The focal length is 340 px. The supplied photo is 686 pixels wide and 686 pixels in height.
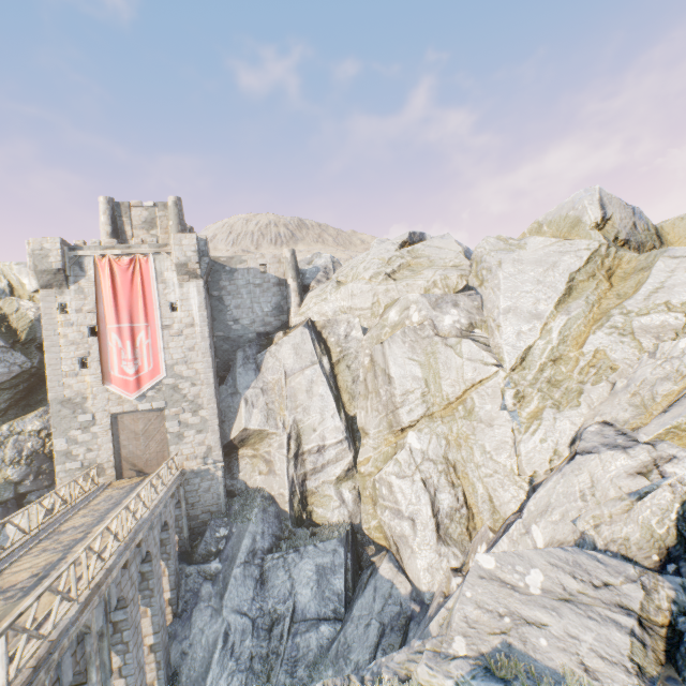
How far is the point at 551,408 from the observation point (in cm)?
1341

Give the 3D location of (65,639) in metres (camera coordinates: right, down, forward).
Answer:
(-6.49, 6.95, 8.04)

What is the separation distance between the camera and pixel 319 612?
1571 cm

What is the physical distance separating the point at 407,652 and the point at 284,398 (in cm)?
1701

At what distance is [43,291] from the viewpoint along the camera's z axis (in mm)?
20188

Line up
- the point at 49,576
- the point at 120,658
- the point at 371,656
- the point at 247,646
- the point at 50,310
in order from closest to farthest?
the point at 49,576 → the point at 120,658 → the point at 371,656 → the point at 247,646 → the point at 50,310

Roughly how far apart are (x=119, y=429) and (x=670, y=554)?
24.6 meters

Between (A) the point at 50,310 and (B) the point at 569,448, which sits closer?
(B) the point at 569,448

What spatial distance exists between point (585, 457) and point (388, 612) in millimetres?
10388

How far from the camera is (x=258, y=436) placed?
2212 cm

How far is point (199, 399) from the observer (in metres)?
21.8

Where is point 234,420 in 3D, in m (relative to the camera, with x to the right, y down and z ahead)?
(-7.24, 5.17, 22.81)

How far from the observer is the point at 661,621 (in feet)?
20.1

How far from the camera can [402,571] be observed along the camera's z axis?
15.5 meters

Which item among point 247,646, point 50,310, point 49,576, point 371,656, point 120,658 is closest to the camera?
point 49,576

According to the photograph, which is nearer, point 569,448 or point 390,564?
point 569,448

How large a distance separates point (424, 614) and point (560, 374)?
10941mm

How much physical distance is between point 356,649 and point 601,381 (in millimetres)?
14368

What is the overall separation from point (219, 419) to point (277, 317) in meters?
8.56

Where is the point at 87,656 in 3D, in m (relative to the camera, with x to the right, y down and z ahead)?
(-6.81, 8.35, 9.13)

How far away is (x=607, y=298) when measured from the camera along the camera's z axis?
1501cm

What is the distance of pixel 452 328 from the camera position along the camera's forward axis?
17875 mm

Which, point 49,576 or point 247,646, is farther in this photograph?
point 247,646
